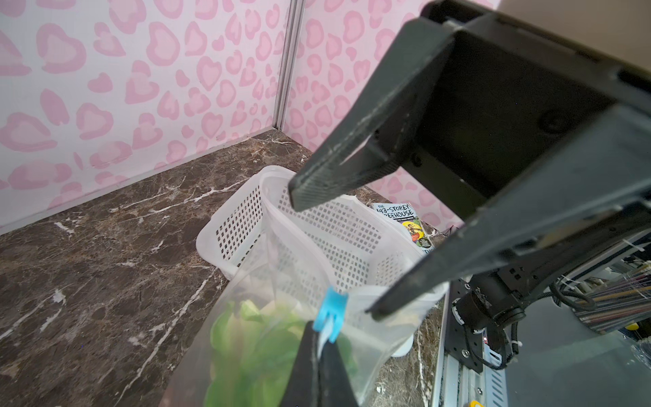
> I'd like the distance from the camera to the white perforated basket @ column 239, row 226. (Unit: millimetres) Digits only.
440
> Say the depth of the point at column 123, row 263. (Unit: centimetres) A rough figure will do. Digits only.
39
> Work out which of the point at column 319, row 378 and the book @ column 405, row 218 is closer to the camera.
point at column 319, row 378
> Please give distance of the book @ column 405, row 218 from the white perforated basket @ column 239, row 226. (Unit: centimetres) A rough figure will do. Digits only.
46
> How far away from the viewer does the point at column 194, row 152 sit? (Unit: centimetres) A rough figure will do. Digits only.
65
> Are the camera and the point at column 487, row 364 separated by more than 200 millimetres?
yes
